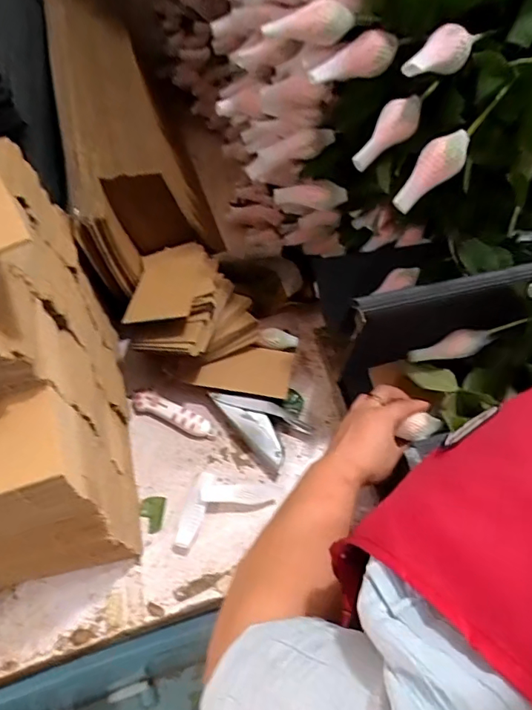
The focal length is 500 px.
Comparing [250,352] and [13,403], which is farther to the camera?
[250,352]

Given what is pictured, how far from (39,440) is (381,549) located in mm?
269

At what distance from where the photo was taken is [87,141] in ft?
1.967

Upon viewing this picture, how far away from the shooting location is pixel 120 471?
56.0 cm

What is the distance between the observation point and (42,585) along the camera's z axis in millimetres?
541

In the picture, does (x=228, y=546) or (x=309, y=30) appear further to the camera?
(x=228, y=546)

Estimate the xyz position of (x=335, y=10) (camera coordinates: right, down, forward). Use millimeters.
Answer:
(63, -314, 455)

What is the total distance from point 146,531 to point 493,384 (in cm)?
42.6

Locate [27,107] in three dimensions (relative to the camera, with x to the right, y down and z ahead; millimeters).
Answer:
(-235, -244, 494)

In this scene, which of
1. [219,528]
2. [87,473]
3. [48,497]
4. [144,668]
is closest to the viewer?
[48,497]

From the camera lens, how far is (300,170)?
612mm

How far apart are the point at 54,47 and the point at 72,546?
0.609 metres

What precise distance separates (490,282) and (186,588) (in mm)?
463

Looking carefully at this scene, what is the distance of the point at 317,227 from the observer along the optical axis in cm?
69.5

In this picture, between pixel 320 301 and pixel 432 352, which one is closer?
pixel 432 352

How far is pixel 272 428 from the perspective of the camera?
633 mm

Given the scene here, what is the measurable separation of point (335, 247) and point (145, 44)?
1.757ft

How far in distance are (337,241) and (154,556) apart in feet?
1.556

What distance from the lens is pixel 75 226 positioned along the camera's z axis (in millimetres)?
539

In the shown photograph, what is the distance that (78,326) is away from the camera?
1.623ft

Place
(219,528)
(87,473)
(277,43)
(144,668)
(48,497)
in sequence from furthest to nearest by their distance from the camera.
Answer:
(144,668)
(219,528)
(277,43)
(87,473)
(48,497)

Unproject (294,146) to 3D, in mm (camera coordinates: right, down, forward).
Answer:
(31, -228, 548)

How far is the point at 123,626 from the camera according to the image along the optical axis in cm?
52.6
